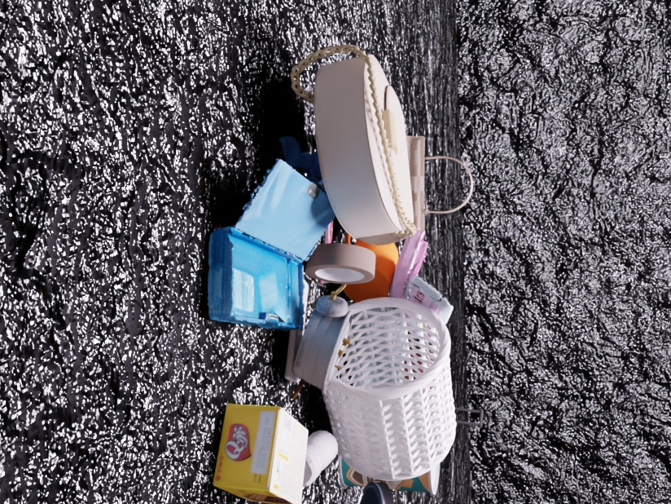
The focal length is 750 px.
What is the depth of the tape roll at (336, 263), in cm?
101.1
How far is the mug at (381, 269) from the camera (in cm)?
121.3
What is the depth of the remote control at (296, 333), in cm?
95.5
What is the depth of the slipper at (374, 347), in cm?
123.3
